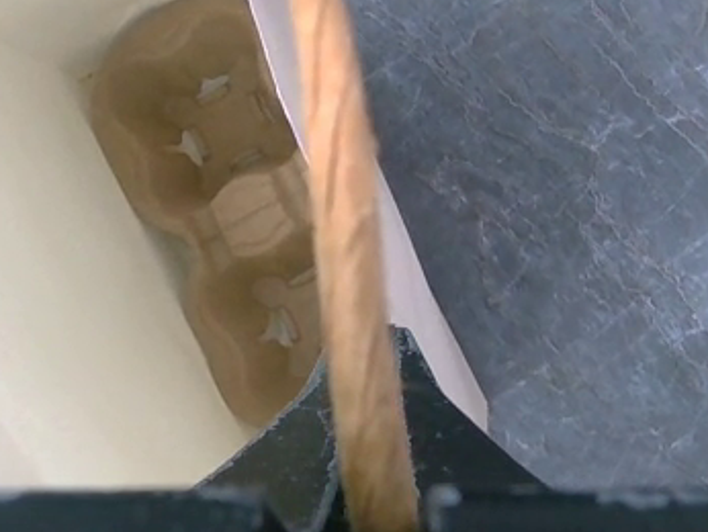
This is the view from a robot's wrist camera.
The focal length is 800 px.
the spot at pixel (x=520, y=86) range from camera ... 17 inches
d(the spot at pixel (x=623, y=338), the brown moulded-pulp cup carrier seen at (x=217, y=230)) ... 9 inches
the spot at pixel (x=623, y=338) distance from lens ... 17 inches
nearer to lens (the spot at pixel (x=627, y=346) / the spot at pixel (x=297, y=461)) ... the spot at pixel (x=297, y=461)
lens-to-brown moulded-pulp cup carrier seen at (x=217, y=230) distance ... 15 inches
